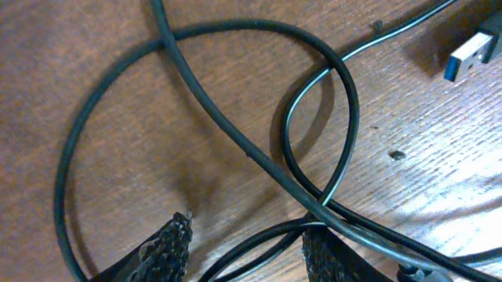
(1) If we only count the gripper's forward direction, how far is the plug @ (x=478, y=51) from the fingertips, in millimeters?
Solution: 23 millimeters
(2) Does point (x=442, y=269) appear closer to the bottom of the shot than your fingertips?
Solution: yes
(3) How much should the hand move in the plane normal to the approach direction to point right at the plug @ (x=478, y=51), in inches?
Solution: right: 3.2 inches, up: 2.4 inches
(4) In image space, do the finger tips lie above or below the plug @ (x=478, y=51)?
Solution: below
